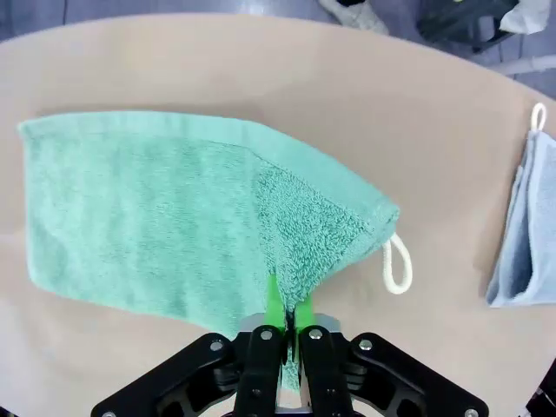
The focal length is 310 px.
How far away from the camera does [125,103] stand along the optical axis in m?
0.23

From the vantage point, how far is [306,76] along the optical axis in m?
0.22

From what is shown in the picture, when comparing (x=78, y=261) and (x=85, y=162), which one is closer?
(x=85, y=162)

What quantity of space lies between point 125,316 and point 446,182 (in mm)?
326

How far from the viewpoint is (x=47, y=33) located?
0.20 m

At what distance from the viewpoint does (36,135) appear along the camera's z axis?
22.0 cm

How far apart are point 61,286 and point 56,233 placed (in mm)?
55

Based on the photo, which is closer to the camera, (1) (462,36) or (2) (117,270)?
(2) (117,270)

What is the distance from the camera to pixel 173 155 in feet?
0.70

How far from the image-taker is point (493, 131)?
0.762 ft

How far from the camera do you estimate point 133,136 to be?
0.22 m

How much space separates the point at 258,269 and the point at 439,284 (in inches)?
6.89

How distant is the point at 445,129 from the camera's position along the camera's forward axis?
0.763ft

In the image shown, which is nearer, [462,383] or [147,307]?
[147,307]

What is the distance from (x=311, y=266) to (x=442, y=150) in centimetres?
18.2

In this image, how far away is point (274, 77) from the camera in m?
0.22

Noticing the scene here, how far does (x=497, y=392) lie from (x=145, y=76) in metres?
0.57

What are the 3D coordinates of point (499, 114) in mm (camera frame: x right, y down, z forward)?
(203, -92, 228)

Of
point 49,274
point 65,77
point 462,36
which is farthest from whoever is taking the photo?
point 462,36

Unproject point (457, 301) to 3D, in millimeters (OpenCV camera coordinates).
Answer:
(182, 89, 276)

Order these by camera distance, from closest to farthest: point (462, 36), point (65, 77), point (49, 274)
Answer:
point (65, 77) → point (49, 274) → point (462, 36)

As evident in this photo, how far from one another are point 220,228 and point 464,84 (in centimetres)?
23.7

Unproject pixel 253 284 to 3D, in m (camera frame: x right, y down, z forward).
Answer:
(-0.020, 0.053, 0.236)
